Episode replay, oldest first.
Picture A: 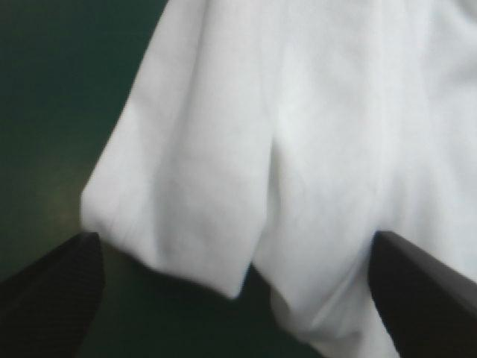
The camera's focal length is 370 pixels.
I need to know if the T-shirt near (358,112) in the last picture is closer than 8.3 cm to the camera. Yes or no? no
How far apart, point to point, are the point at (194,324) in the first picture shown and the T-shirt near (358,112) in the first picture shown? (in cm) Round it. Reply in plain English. I get 10 cm.
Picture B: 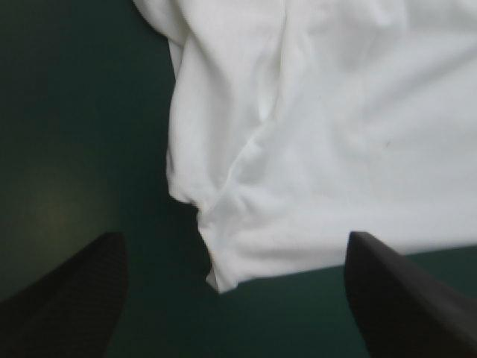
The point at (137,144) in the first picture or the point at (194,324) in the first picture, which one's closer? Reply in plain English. Looks like the point at (137,144) in the first picture.
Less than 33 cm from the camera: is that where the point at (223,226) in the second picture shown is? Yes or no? yes
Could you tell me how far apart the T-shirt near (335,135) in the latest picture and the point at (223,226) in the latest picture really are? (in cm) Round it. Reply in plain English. It's about 10 cm.
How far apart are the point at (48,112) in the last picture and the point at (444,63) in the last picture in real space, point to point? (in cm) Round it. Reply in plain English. roughly 28 cm
